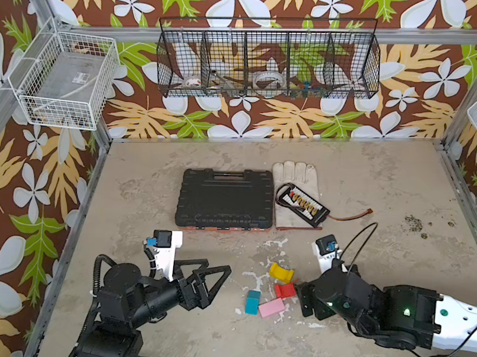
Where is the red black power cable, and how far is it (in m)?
(368, 211), 1.046 m
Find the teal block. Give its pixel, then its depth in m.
(251, 307), 0.869 m
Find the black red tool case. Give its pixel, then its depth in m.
(208, 200), 1.015 m
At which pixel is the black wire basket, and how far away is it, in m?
(249, 56), 0.981 m
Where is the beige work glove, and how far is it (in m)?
(304, 176), 1.112 m
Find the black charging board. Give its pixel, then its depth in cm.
(309, 210), 102.0 cm
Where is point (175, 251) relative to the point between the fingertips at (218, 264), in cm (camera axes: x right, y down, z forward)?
-7.1, -4.0, -6.5
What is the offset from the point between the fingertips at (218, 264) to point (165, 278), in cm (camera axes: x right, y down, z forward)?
-9.0, 1.0, -6.3
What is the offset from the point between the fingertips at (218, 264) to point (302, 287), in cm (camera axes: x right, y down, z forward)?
16.1, 2.7, -5.9
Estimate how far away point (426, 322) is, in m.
0.498
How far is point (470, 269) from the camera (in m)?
0.943
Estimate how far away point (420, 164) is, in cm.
117.2
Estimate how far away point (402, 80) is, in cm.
107.6
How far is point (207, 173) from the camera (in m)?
1.070
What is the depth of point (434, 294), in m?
0.519
